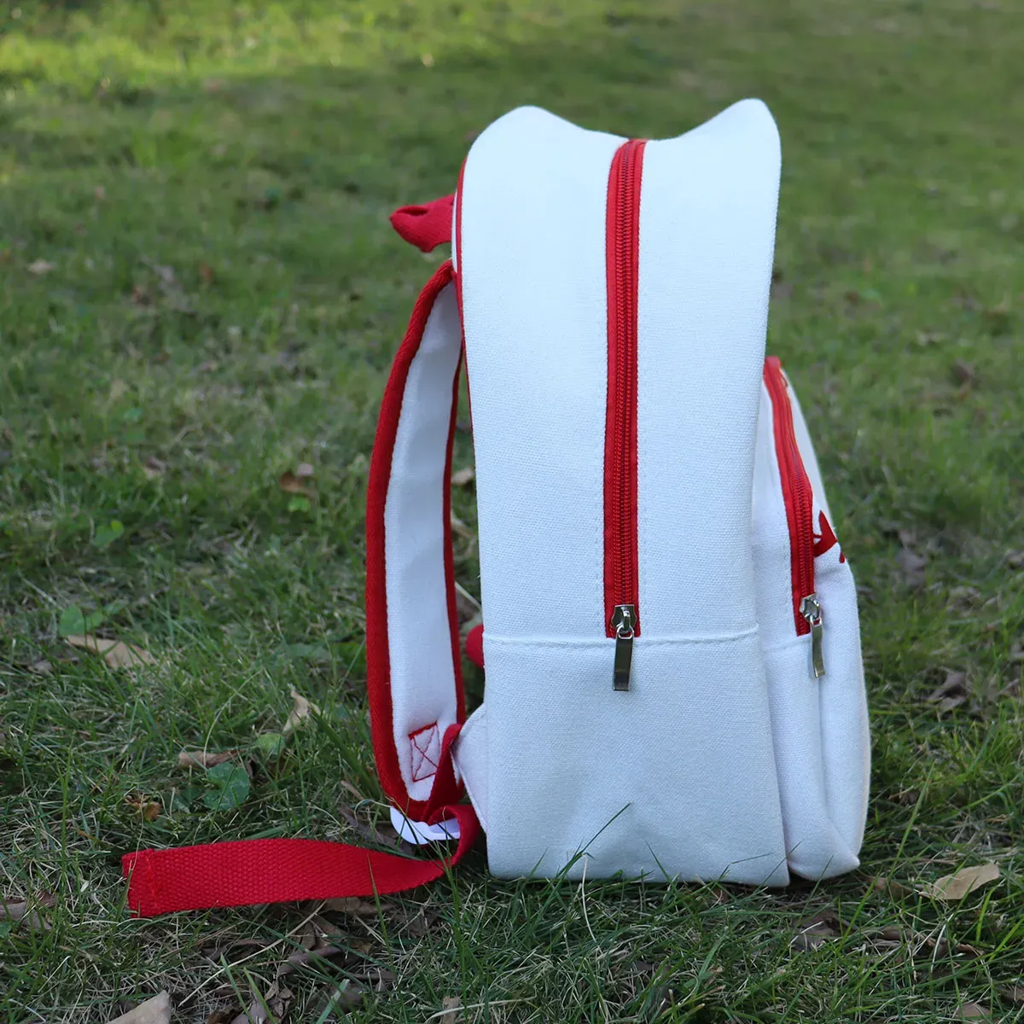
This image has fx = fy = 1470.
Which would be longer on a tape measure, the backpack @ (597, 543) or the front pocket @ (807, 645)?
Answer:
Going with the backpack.
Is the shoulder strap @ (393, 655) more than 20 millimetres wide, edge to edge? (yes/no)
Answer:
Yes
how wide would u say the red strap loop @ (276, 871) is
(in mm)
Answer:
About 25 millimetres across.
